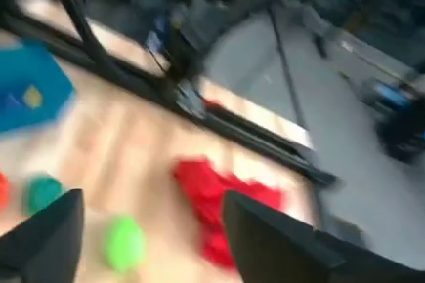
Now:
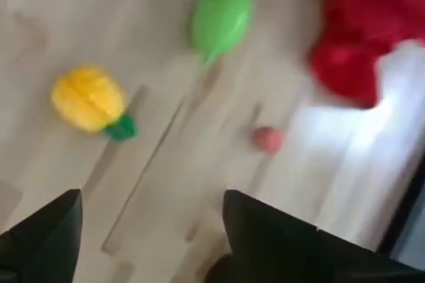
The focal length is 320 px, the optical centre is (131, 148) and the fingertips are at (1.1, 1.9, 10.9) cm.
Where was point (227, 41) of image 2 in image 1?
[136, 257]
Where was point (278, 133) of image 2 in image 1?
out of view
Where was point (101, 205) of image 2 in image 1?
out of view
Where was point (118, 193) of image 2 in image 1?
out of view
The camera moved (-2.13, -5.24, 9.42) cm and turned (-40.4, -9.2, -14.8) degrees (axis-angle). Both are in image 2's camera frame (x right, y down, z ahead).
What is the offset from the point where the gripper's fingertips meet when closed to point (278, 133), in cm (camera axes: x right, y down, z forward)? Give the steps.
In image 1: out of view, so can't triangulate
Depth by eye ≈ 33.0 cm
Right of the camera ≈ 15.4 cm
Down from the camera ≈ -1.6 cm
Offset = (right, down, depth) − fingertips = (15.4, -1.6, 33.0) − (1.1, 1.9, 10.9) = (14.3, -3.5, 22.1) cm
Between the fingers? no
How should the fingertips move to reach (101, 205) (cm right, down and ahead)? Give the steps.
In image 1: out of view, so can't triangulate
Depth by eye ≈ 30.0 cm
Right of the camera = (x − centre x) × depth ÷ focal length = (101 − 131) × 30.0 ÷ 320 = -2.8 cm
Down from the camera = (y − centre y) × depth ÷ focal length = (205 − 148) × 30.0 ÷ 320 = 5.3 cm
Offset = (right, down, depth) − fingertips = (-2.8, 5.3, 30.0) − (1.1, 1.9, 10.9) = (-3.9, 3.4, 19.1) cm
Between the fingers? no
